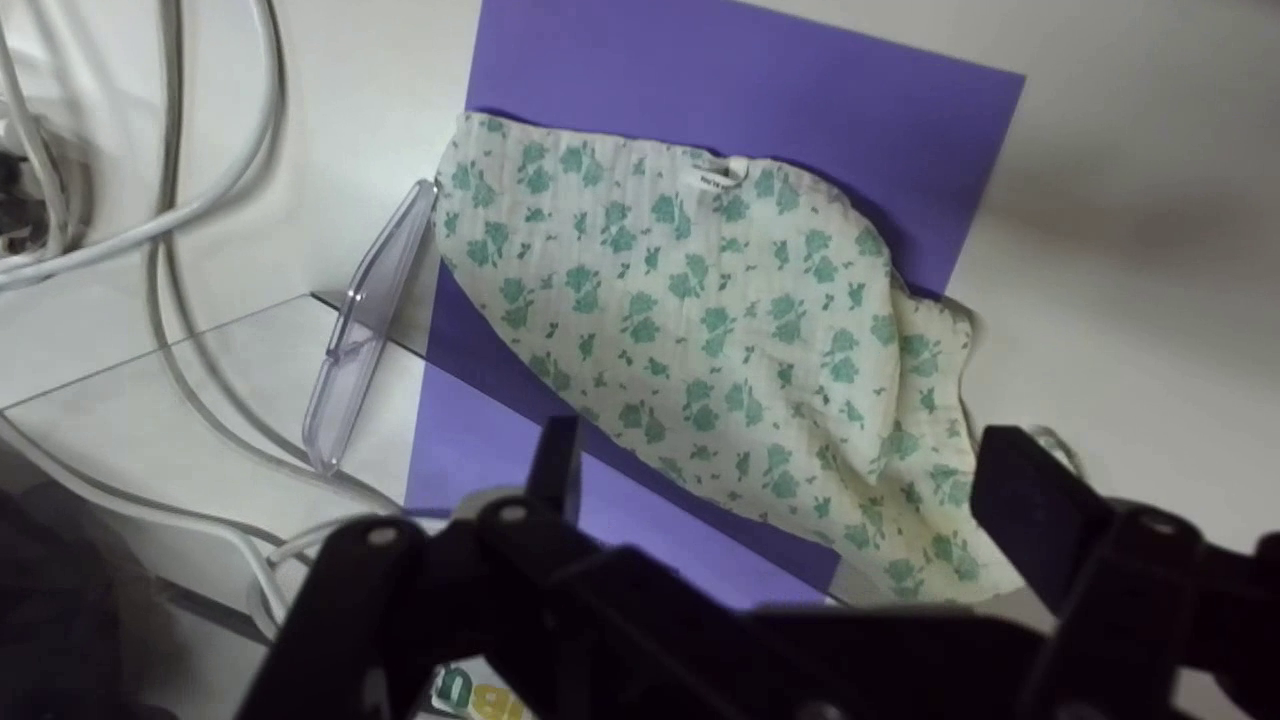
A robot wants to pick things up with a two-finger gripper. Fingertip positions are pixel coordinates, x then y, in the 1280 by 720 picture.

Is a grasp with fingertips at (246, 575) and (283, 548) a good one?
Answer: Yes

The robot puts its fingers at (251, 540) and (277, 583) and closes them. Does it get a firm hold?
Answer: No

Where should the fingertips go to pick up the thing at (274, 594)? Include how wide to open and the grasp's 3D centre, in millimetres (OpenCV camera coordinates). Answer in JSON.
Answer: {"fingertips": [[247, 582], [289, 550]], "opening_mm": 44, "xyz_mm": [-246, 133, 481]}

